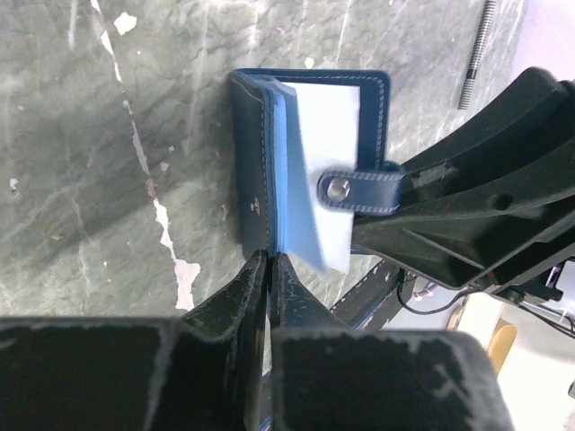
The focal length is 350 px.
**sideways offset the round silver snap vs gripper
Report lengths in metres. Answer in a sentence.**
My estimate is 0.022 m to the right.

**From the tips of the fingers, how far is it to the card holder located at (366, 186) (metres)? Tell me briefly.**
Looks like 0.049 m.

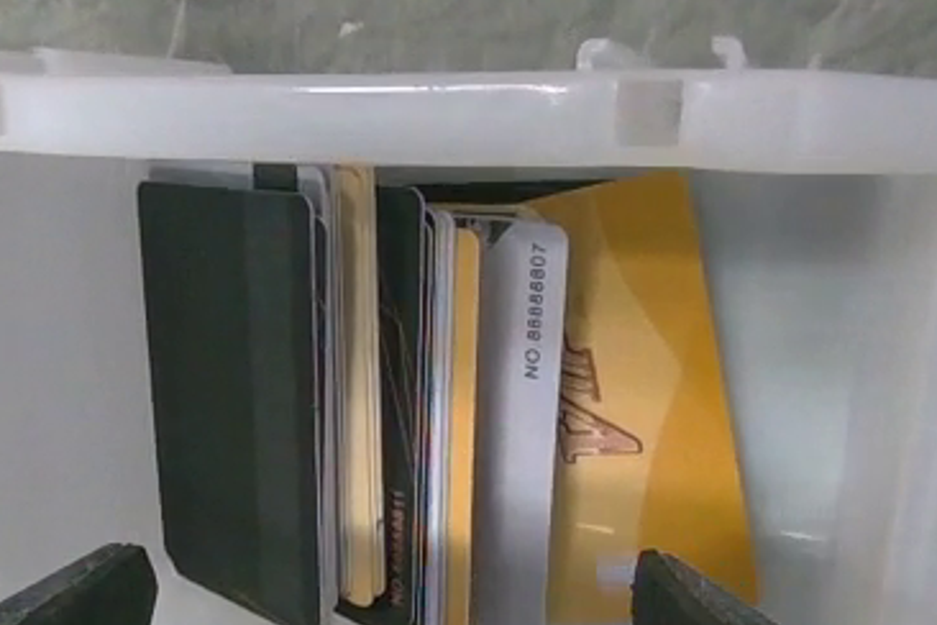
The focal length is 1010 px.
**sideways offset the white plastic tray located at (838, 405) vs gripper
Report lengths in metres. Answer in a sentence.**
My estimate is 0.074 m to the right.

